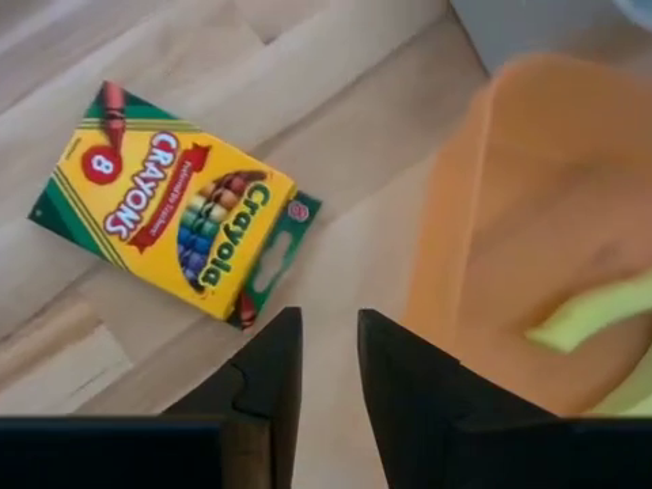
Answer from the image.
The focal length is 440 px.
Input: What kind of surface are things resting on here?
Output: A light wooden surface
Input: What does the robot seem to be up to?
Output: Probably sorting items into bins
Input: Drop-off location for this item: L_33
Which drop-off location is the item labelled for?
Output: L_33
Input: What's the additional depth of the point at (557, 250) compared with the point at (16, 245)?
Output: The point at (557, 250) sits 3.6cm further back.
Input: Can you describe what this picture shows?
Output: A dark gripper is above a wooden surface with a yellow-and-green box of Crayola crayons and an orange bin holding lime-green items, with part of a grey container at the top right.
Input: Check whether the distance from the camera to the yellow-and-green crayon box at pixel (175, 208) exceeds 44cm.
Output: nope
